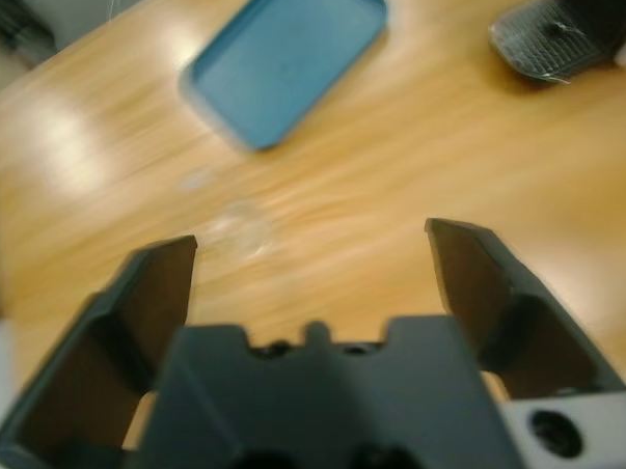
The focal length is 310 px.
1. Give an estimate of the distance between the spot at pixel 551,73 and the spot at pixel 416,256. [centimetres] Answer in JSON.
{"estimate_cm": 20.2}
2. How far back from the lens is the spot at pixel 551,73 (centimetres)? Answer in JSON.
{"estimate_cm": 28.3}
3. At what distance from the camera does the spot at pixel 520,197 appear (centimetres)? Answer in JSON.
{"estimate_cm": 28.8}
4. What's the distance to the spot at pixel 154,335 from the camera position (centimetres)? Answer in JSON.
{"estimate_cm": 8.5}
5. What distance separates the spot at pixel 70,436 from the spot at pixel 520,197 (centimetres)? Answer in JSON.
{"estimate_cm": 34.1}
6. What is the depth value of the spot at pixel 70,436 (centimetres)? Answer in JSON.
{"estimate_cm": 5.8}
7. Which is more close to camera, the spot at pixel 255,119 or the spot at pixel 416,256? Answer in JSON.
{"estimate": "spot at pixel 416,256"}
